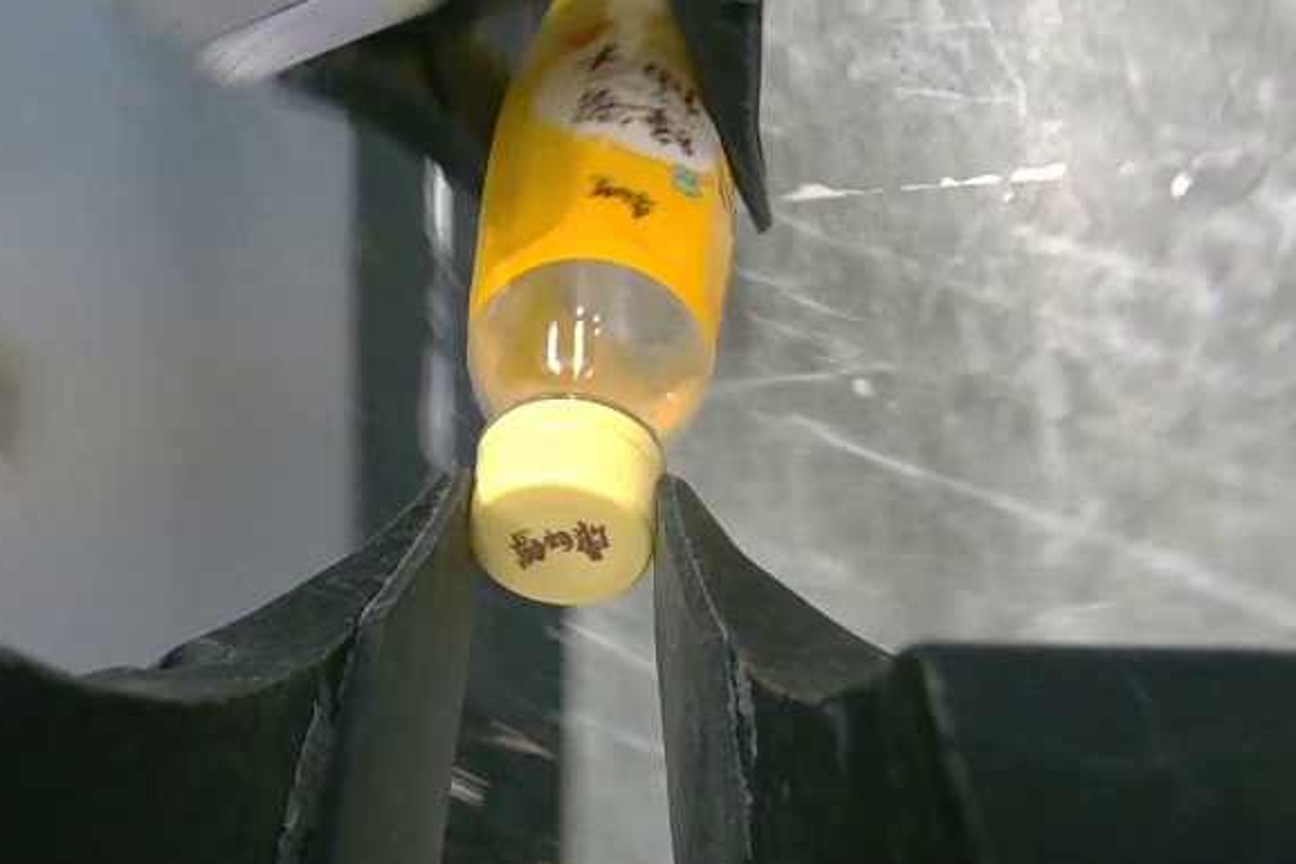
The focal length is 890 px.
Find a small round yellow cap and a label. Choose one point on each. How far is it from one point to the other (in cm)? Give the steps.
Small round yellow cap: pixel (564, 481), depth ≈ 13.0 cm
Label: pixel (609, 169), depth ≈ 17.5 cm
Gap across the image ≈ 5.7 cm
Depth gap = 17.5 - 13.0 = 4.5 cm
Straight-line distance = √(gap across the image² + depth gap²) = √(5.7² + 4.5²) = 7.3 cm
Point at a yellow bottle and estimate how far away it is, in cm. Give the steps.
Position in the image: (605, 234)
Edge pixels: (477, 266), (722, 296)
Apparent size = √((722 - 477)² + (296 - 266)²) = 247 px
Actual size ≈ 4.9 cm
Depth = focal length × actual size / apparent size = 890 × 4.9 / 247 = 17.7 cm
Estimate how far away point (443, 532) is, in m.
0.119
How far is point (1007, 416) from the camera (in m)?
0.356
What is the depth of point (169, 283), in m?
0.501
